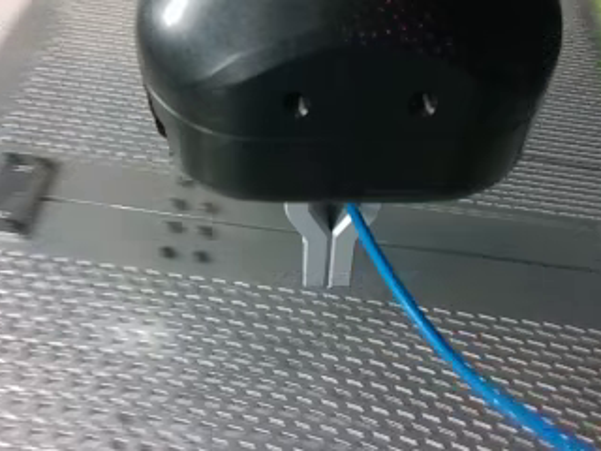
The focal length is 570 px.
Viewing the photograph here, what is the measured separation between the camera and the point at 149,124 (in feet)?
2.055

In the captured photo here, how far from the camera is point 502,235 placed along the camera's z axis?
579mm

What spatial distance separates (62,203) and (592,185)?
0.558m

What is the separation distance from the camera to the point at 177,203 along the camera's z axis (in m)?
0.558

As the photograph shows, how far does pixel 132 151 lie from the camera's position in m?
0.597

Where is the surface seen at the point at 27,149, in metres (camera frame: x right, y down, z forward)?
(-0.279, -0.078, 0.581)

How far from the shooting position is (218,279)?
19.97 inches

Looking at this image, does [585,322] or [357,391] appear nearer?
[357,391]

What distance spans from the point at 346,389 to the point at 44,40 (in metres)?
0.556

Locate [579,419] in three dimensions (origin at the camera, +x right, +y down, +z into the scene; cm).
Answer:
(22.3, 15.6, 45.9)

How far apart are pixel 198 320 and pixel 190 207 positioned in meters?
0.127

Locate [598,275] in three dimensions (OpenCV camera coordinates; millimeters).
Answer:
(287, 48, 559)

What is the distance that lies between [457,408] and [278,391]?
0.142m

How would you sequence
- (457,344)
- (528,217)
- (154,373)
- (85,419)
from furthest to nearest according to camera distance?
1. (528,217)
2. (457,344)
3. (154,373)
4. (85,419)

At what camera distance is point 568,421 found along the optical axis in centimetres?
45.7

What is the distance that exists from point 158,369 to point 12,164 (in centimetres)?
27.0

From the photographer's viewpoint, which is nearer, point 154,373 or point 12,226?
point 154,373

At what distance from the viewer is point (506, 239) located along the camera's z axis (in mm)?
576

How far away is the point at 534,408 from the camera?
46.1 cm

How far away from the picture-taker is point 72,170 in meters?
0.570

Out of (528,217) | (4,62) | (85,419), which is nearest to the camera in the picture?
(85,419)

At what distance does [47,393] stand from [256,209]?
0.249m

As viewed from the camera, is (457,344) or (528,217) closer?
(457,344)
